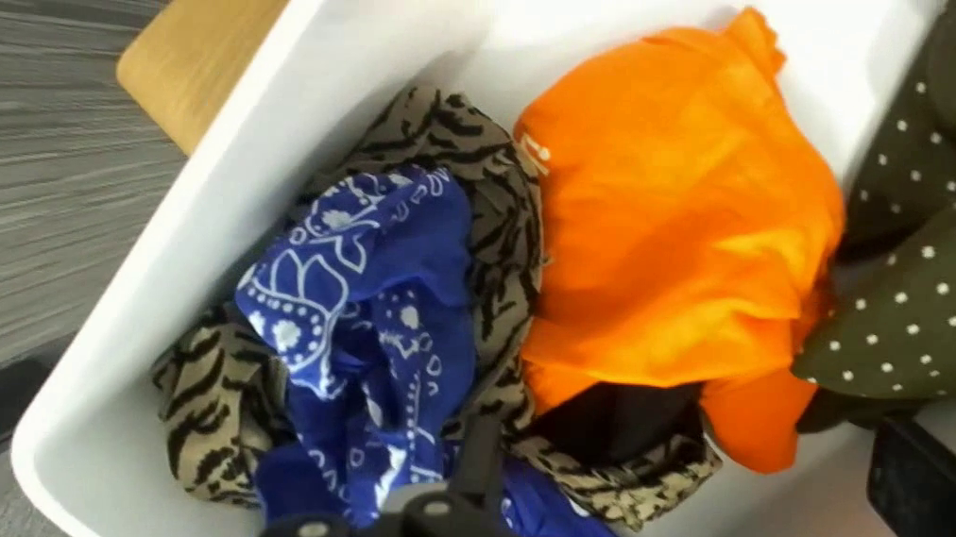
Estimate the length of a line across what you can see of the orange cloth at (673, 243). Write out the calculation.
Real size ≈ 11.9 cm
Edge pixels: (544, 248), (840, 238)
Size in the image = √((840 - 544)² + (248 - 238)²) = 296 px
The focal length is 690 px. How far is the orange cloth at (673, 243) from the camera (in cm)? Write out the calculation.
Depth = focal length × real size / size in the image = 690 × 11.9 / 296 = 27.7 cm
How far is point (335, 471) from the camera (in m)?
0.234
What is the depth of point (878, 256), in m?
0.294
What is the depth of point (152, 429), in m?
0.271
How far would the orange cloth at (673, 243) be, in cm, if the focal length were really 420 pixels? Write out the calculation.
Depth = focal length × real size / size in the image = 420 × 11.9 / 296 = 16.9 cm
